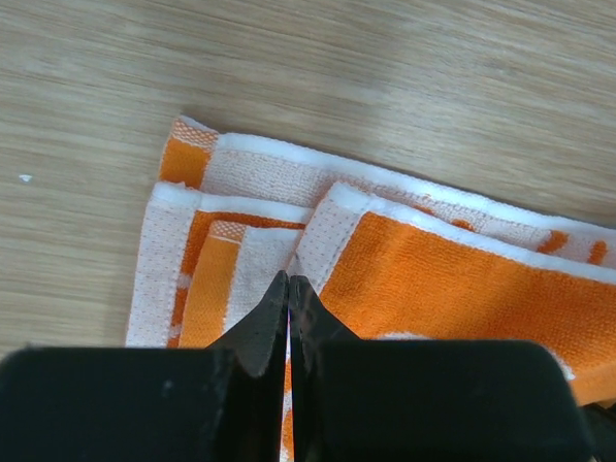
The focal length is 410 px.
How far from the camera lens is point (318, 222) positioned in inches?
5.85

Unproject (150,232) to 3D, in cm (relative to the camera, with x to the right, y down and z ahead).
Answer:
(-5.9, 0.1, 15.0)

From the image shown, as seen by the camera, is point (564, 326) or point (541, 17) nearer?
point (541, 17)

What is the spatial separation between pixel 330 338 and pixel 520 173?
0.365 ft

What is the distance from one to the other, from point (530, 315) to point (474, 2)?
0.415 ft

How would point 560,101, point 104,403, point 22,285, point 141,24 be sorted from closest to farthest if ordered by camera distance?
point 104,403 → point 141,24 → point 560,101 → point 22,285

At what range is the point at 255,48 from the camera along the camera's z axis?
4.88 inches

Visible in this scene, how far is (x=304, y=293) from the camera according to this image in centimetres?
12.0

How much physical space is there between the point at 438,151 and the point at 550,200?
0.055 m

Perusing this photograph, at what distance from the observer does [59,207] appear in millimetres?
147

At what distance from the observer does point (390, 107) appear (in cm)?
13.7

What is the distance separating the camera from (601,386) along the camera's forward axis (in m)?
0.203

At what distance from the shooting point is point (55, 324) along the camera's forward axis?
7.01 inches

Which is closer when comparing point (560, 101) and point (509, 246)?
point (560, 101)

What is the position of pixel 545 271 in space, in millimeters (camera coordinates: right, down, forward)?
(100, 17, 171)

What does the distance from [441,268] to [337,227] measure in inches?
1.90

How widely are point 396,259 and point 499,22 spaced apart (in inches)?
3.39

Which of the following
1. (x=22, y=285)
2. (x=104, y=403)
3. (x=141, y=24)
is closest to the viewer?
(x=104, y=403)

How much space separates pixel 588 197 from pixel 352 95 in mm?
107

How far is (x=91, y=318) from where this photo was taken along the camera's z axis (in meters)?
0.177

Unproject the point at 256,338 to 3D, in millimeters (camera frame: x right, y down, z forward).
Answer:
(-11, 23, 86)

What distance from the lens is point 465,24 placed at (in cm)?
12.5

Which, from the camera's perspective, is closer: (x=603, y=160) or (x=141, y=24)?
(x=141, y=24)
